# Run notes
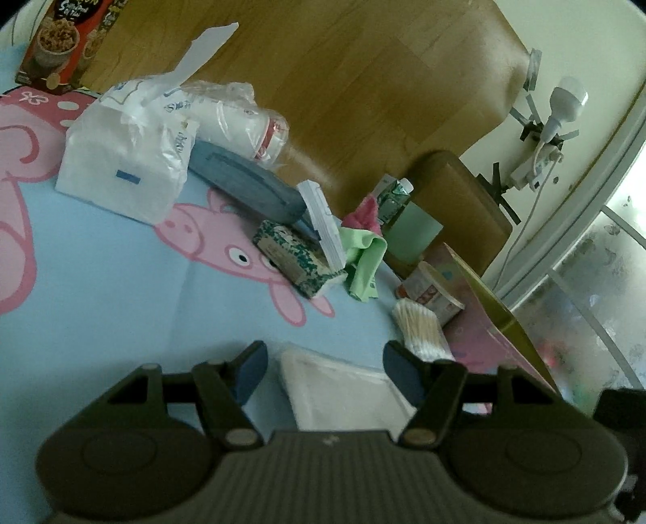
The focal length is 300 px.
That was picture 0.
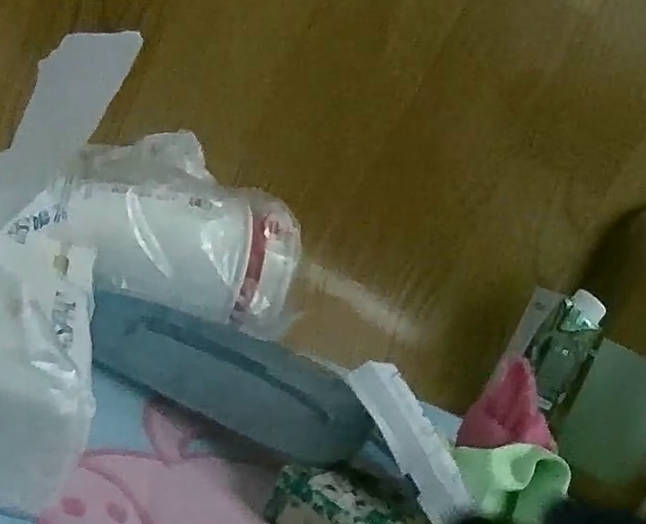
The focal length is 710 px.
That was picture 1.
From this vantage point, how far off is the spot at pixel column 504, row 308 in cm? Approx. 52.9 centimetres.
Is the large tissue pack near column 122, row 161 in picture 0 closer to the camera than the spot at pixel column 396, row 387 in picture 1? Yes.
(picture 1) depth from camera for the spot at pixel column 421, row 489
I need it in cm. Approx. 22.8 centimetres.
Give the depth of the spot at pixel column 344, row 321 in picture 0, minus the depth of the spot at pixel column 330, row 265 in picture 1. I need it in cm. -25.7 centimetres.
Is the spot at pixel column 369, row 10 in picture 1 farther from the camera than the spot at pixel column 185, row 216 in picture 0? Yes.
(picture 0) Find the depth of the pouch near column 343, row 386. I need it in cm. Approx. 16.4 centimetres.
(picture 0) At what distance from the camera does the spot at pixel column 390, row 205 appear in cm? Approx. 47.0 centimetres.
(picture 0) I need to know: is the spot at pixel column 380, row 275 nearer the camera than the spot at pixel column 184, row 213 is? No.
